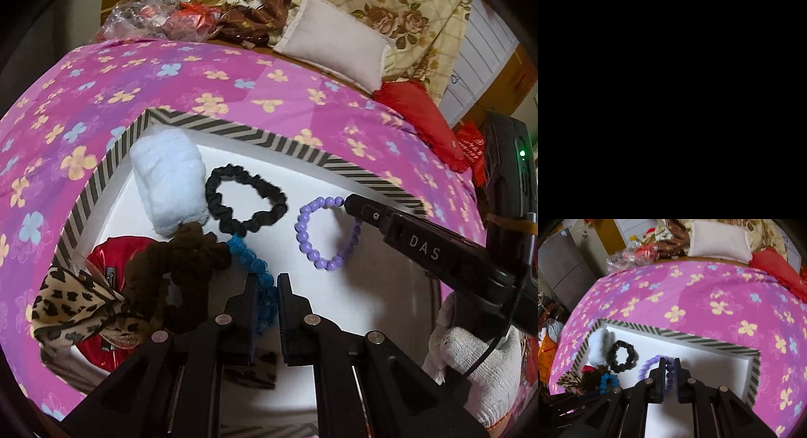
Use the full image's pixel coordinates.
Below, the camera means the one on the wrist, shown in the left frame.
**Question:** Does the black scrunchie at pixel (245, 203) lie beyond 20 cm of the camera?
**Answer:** nope

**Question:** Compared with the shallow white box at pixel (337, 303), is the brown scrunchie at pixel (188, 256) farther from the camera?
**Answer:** nope

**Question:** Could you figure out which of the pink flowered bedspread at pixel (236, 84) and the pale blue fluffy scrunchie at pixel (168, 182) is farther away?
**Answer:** the pink flowered bedspread

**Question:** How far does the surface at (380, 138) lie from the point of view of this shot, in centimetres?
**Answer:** 32.3 cm

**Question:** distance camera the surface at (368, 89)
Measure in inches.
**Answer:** 21.5 in

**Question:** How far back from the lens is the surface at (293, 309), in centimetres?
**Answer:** 8.9 cm

